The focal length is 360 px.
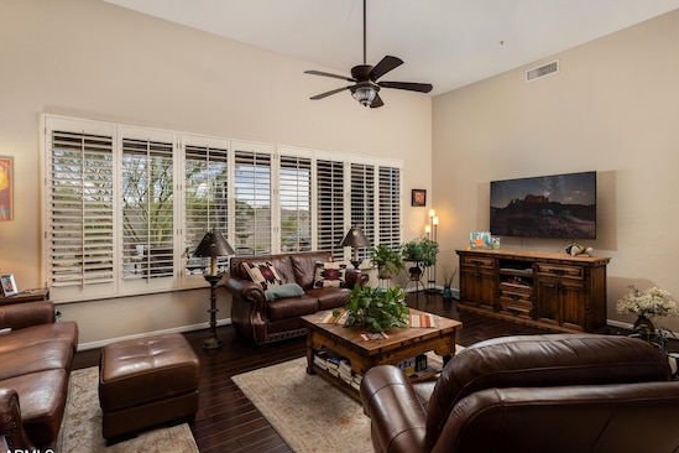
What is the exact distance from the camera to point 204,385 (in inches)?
127

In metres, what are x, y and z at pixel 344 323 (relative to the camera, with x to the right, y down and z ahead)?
(0.05, 0.84, 3.16)

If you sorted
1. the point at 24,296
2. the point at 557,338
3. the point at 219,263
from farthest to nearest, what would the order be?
1. the point at 219,263
2. the point at 24,296
3. the point at 557,338

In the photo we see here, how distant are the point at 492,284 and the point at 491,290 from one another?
0.31ft

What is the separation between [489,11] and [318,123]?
9.17ft

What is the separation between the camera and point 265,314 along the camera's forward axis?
13.3ft

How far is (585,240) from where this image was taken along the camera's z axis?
186 inches

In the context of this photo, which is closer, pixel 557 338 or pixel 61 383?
pixel 557 338

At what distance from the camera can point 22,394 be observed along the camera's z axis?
6.69 feet

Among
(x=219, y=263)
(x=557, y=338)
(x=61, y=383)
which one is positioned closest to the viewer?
(x=557, y=338)

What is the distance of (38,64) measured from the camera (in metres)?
3.86

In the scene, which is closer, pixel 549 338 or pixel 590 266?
pixel 549 338

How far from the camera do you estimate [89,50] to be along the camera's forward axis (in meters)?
4.09

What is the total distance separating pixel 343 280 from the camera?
5054 mm

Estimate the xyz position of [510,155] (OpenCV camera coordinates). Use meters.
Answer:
(2.78, -1.16, 5.63)

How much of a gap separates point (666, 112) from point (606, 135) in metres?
0.64

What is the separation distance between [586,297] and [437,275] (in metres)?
2.93

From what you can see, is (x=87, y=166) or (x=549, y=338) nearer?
(x=549, y=338)

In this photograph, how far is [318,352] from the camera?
346cm

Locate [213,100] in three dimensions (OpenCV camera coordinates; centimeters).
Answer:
(-165, -167, 481)

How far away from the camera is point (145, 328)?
4.44 m

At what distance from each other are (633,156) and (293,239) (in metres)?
4.63

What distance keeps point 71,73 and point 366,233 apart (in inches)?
173
